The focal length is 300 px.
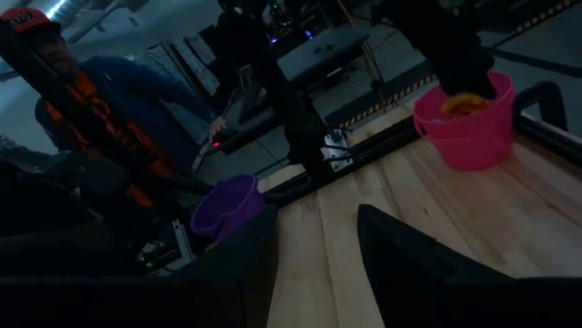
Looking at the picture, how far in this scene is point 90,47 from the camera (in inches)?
178.94

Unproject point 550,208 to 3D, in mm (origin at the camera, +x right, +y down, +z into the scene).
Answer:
(336, 55, 384)

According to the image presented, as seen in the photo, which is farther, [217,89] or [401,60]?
[217,89]

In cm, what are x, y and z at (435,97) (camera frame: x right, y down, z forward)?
(26.3, -12.6, 54.9)

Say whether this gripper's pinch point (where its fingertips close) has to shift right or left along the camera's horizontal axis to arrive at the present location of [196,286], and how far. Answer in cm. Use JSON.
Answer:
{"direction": "left", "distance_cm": 2.2}

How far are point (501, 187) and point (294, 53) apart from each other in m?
1.225

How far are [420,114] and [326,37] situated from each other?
0.968m

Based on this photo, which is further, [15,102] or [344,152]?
[15,102]

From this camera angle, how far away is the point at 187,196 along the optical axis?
0.725 meters

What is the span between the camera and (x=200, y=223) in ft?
2.030

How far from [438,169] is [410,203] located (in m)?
0.090

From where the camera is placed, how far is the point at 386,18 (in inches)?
16.36

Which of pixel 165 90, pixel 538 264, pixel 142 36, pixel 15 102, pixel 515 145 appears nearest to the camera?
pixel 538 264

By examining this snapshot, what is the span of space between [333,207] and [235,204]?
0.742 ft

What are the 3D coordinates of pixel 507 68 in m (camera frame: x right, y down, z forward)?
(1.593, -0.719, 2.184)

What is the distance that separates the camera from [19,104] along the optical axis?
3874 mm

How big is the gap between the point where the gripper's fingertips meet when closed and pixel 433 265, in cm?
5.0

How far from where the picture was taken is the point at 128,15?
4.648m

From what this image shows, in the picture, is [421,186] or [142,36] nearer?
[421,186]

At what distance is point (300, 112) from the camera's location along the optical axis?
63.1cm

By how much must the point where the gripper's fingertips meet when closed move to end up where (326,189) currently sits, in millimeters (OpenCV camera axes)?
(66, 36, 587)

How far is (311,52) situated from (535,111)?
91.7cm

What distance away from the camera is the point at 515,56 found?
2.257 m

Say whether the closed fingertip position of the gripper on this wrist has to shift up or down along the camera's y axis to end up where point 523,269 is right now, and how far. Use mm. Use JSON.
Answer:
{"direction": "down", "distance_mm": 104}

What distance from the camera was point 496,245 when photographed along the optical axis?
1.259 feet

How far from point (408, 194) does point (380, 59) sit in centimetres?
367.8

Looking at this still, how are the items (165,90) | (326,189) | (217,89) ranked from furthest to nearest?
(217,89), (165,90), (326,189)
